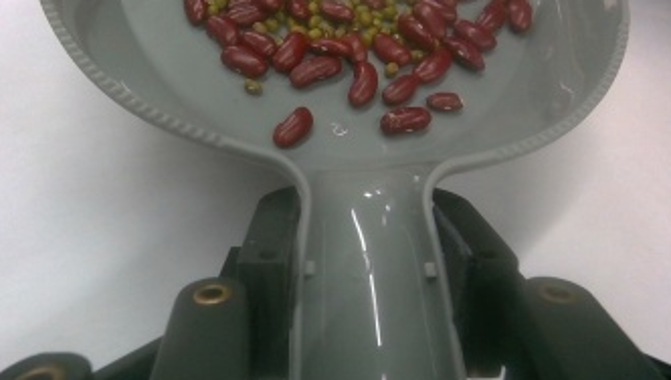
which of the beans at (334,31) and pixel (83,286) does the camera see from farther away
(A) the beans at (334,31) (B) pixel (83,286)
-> (A)
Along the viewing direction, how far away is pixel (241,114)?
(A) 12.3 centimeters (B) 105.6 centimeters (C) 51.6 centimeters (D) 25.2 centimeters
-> (A)
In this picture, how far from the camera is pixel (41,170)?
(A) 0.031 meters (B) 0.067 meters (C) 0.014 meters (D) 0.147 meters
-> (D)
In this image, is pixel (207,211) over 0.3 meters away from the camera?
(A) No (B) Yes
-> (A)
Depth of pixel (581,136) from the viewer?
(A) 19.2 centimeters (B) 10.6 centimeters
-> (A)
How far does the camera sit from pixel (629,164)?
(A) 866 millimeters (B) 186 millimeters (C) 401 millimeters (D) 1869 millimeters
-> (B)
